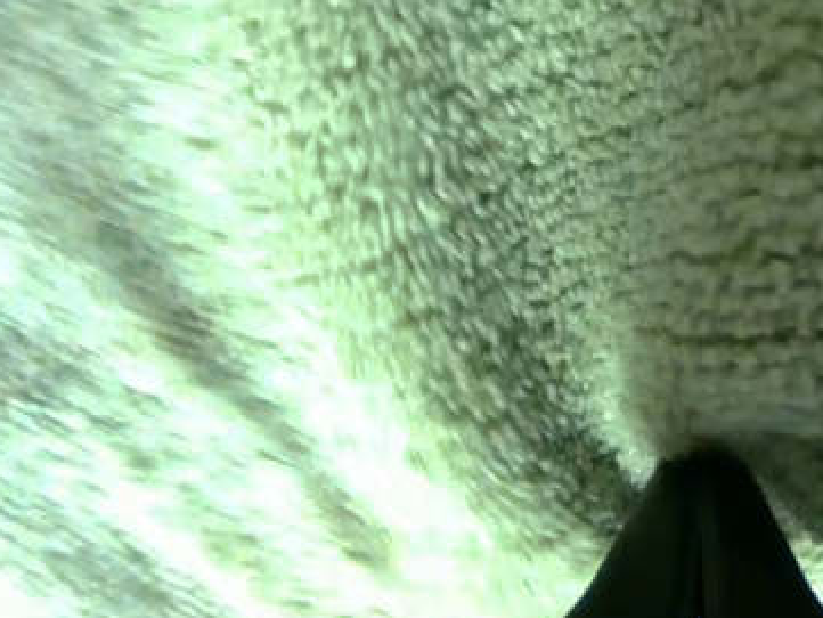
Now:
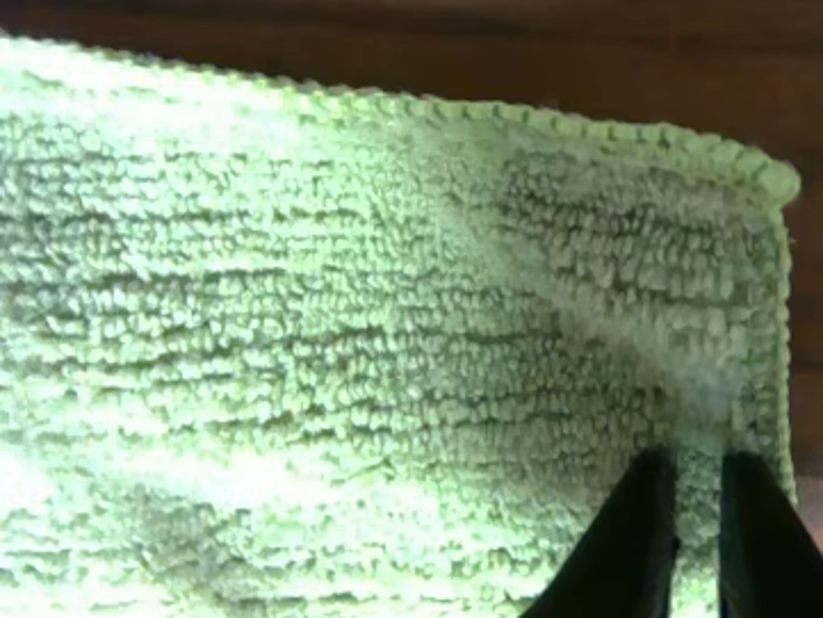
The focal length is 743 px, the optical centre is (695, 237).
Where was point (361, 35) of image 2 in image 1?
out of view
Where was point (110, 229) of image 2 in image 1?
out of view
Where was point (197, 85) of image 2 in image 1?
out of view
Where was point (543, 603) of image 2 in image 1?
on the gripper
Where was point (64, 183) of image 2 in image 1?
out of view
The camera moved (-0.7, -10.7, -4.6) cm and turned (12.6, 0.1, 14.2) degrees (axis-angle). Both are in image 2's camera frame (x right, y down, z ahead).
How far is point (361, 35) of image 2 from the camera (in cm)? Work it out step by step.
In image 1: out of view, so can't triangulate
Depth by eye ≈ 8.2 cm
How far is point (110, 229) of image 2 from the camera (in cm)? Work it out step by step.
In image 1: out of view, so can't triangulate
Depth by eye ≈ 8.7 cm
